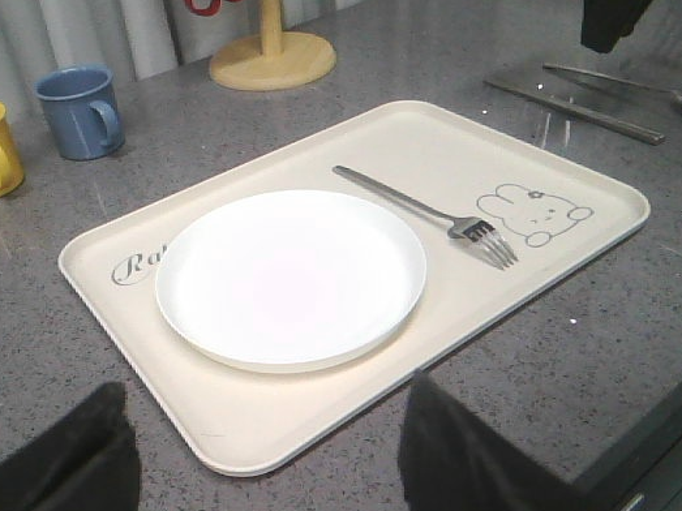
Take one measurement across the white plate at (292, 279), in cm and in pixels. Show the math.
True span ~ 18.0 cm
Edges: (157, 281), (424, 281)
Span in pixels = 424 - 157 = 267 px
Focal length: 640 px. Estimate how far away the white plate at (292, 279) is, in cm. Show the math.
Distance = focal length * true span / span in pixels = 640 * 18.0 / 267 = 43.1 cm
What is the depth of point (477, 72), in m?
0.690
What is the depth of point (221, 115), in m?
0.677
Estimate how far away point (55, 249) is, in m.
0.517
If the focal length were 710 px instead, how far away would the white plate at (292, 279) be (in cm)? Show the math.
Distance = focal length * true span / span in pixels = 710 * 18.0 / 267 = 47.9 cm
